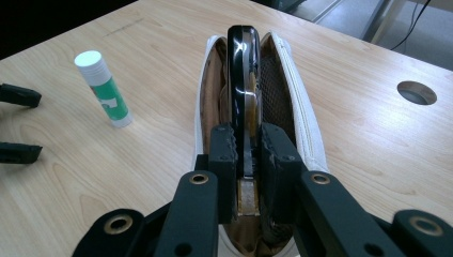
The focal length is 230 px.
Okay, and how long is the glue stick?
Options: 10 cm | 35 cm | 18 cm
10 cm
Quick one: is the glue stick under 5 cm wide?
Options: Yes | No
Yes
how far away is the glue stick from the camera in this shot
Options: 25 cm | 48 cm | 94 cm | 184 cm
25 cm
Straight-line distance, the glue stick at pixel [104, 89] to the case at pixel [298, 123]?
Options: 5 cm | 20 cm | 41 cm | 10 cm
20 cm
